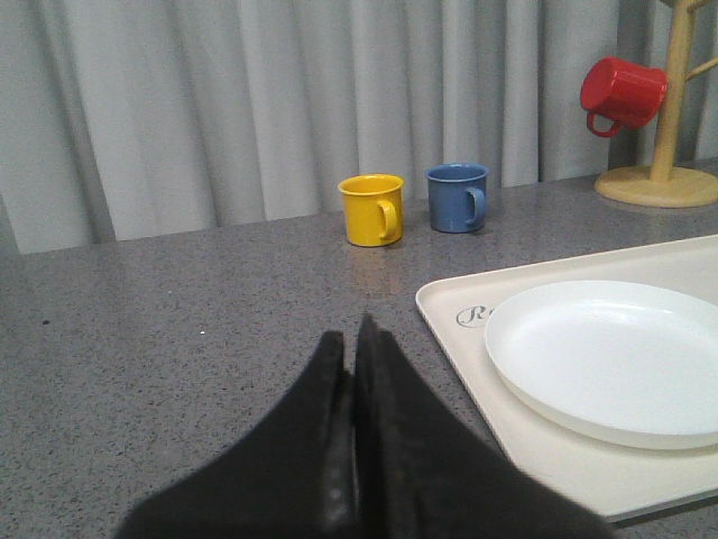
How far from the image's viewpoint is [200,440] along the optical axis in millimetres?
361

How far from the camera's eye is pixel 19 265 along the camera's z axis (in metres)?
0.692

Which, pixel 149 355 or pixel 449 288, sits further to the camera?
pixel 449 288

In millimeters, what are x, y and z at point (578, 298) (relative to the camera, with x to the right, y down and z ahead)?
(184, 45, 465)

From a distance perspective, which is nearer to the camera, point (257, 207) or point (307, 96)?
point (307, 96)

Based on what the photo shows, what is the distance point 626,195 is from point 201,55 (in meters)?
0.566

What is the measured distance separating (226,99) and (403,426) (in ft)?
2.277

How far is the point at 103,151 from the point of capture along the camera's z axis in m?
0.695

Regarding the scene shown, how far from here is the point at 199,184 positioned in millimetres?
735

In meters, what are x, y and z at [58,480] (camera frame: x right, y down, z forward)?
(-0.186, 0.145, 0.341)

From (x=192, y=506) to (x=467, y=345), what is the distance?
39.5cm

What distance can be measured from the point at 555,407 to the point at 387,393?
0.279 meters

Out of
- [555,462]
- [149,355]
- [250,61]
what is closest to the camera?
[555,462]

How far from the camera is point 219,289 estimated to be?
1.898 ft

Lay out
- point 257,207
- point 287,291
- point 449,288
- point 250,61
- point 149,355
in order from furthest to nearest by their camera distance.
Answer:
point 257,207
point 250,61
point 287,291
point 449,288
point 149,355

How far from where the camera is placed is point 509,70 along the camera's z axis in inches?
29.80

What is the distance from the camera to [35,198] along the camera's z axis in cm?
70.3

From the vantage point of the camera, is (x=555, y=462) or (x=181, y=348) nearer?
(x=555, y=462)

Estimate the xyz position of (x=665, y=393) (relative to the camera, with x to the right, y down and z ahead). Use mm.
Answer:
(198, 96, 359)

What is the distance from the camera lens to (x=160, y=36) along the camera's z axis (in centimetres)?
65.9

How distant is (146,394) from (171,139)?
0.389 metres

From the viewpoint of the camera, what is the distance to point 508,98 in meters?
0.773

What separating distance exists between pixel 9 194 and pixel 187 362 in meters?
0.416
